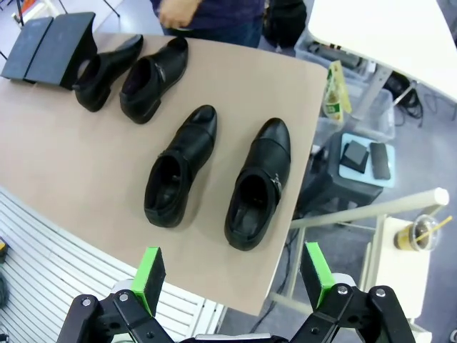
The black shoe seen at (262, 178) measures 8.0 centimeters across.
